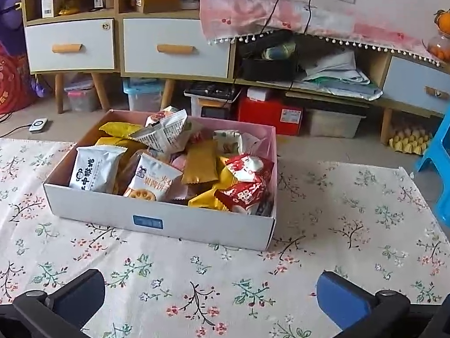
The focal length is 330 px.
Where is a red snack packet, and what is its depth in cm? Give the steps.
Location: (243, 196)
Edges: (220, 200), (263, 196)
Size in the image = √((263 - 220)² + (200 - 196)²) = 43 px
Physical size ≈ 4.2 cm
Distance = focal length · physical size / size in the image = 330 · 4.2 / 43 = 32.2 cm
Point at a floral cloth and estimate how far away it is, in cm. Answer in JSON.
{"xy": [185, 300], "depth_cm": 28.2}
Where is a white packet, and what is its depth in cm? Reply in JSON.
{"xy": [94, 171], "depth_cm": 34.6}
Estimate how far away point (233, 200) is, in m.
0.313
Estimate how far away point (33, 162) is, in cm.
43.3
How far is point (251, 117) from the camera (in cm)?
114.5
